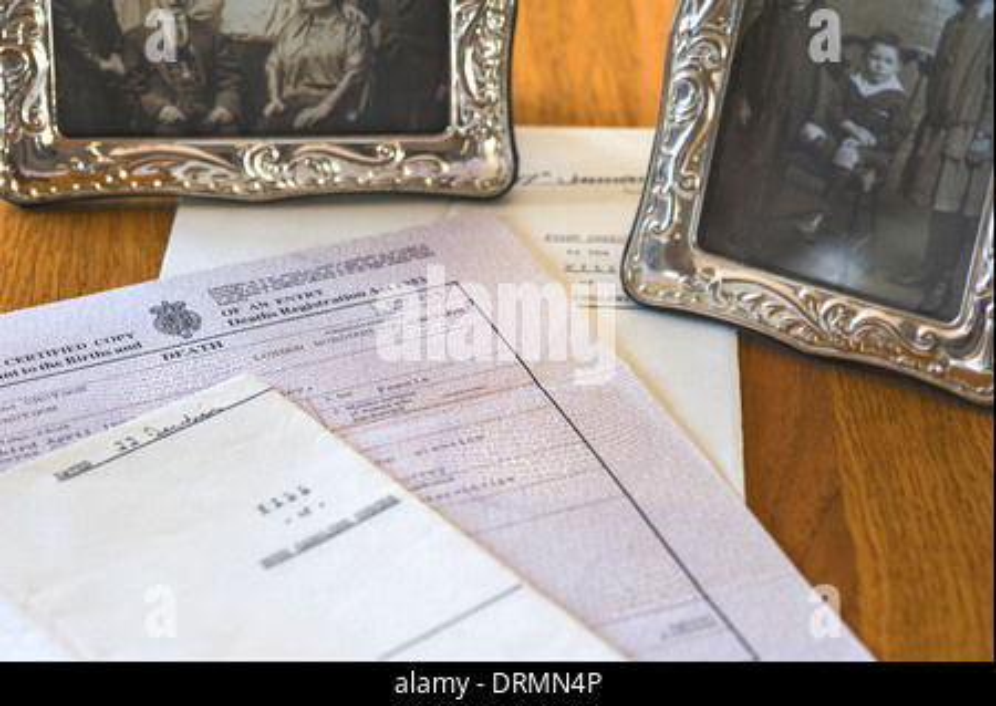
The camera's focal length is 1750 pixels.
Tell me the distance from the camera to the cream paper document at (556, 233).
Roughly 62.3 centimetres
